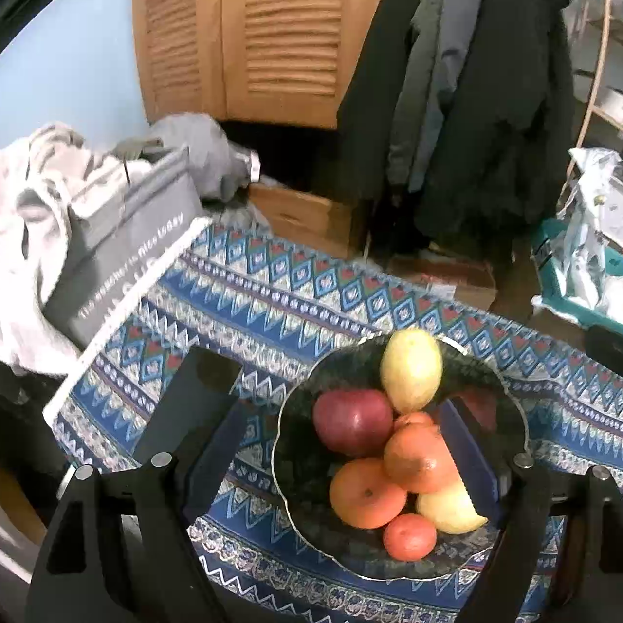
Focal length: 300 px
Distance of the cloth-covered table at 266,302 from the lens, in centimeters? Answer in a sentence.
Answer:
Relative to the camera, the cloth-covered table at 266,302 sits at a depth of 37.2 centimeters.
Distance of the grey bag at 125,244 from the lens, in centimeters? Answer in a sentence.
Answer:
Relative to the camera, the grey bag at 125,244 sits at a depth of 33.5 centimeters.
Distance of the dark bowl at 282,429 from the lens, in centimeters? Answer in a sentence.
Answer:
Relative to the camera, the dark bowl at 282,429 sits at a depth of 25.2 centimeters.
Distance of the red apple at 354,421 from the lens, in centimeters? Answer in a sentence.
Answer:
Relative to the camera, the red apple at 354,421 sits at a depth of 23.6 centimeters.
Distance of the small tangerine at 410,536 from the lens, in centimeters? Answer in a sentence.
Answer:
Relative to the camera, the small tangerine at 410,536 sits at a depth of 18.6 centimeters.
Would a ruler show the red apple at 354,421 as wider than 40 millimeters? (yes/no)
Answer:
Yes
